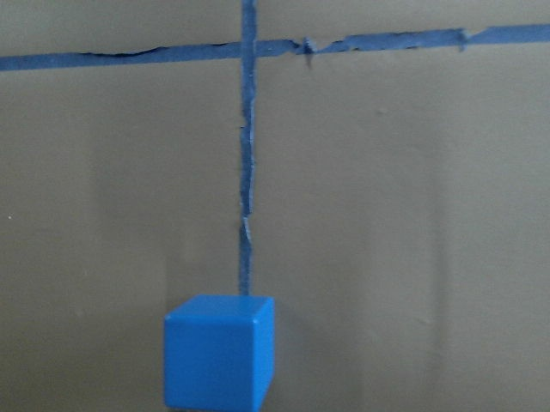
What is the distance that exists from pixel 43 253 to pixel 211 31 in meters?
0.187

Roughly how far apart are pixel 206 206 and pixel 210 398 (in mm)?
111

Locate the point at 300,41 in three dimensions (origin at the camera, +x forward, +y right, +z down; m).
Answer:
(0.242, 0.015, -0.099)

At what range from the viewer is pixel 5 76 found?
10.73 inches

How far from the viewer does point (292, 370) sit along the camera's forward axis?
0.247 meters

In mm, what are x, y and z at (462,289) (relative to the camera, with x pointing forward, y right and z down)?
(231, 108, 50)

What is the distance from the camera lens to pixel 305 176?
0.243m

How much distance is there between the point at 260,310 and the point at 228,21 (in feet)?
0.578

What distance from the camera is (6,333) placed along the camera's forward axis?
10.92 inches

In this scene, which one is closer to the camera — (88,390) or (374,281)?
(374,281)

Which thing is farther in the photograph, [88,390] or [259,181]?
[88,390]

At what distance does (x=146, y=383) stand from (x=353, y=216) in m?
0.174

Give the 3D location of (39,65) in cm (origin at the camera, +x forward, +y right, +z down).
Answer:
(26.8, -16.1, -9.4)

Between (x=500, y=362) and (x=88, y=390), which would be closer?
(x=500, y=362)

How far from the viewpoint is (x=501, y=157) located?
0.226m

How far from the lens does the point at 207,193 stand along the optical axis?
25.3cm

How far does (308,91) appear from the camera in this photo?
242mm

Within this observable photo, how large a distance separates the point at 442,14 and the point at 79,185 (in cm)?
25.1

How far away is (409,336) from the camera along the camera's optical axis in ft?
0.774

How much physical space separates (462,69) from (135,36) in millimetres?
203

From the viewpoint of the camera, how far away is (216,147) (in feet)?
0.824
